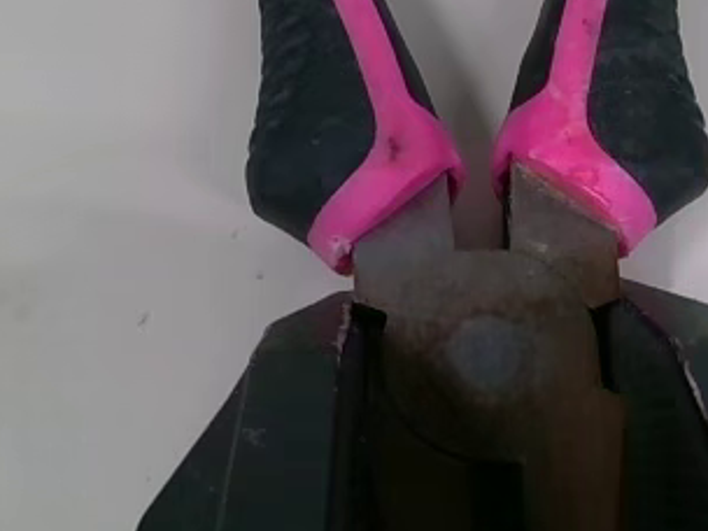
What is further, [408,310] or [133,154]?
[133,154]

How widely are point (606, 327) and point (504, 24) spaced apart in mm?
46

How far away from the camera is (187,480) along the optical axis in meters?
0.07

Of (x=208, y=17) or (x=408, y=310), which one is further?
(x=208, y=17)

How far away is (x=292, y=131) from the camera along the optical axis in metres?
0.09

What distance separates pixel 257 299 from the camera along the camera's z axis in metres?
0.11

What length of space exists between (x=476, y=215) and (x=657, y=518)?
0.04 metres

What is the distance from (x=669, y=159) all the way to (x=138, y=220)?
0.204 ft

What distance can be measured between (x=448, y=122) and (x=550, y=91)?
2.2cm

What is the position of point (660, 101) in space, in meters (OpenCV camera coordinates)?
(0.031, -0.017, 0.092)

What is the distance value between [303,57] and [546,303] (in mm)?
36

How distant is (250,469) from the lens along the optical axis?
0.07 m

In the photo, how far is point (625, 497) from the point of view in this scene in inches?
3.28

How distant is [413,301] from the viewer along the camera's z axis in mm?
88

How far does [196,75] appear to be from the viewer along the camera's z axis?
0.12 meters

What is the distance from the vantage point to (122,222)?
11.3cm

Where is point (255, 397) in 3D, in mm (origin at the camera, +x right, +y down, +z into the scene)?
(-8, 10, 74)

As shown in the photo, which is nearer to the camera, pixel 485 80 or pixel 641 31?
pixel 641 31

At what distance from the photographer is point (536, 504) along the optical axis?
0.273ft

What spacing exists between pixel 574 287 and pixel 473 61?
39 mm

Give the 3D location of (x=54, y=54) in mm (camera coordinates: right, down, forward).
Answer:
(-38, -27, 118)
